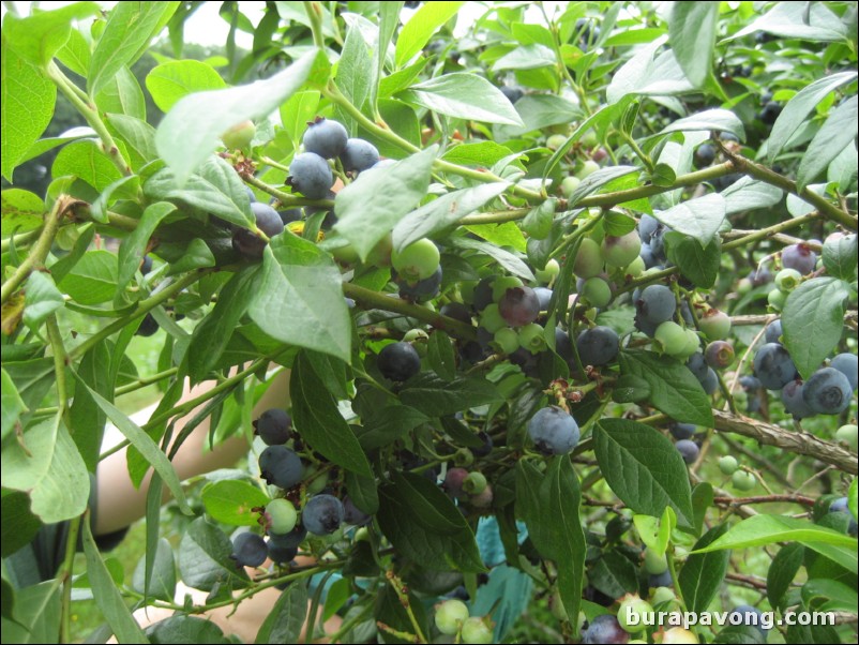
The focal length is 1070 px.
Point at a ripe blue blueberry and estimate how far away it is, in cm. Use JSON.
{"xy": [554, 431], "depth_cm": 31.3}
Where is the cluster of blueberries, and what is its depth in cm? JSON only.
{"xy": [283, 508], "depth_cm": 34.0}
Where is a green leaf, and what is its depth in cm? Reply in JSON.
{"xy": [555, 522], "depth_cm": 32.1}
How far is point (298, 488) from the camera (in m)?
0.347
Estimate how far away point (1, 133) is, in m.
0.267
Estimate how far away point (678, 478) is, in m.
0.312
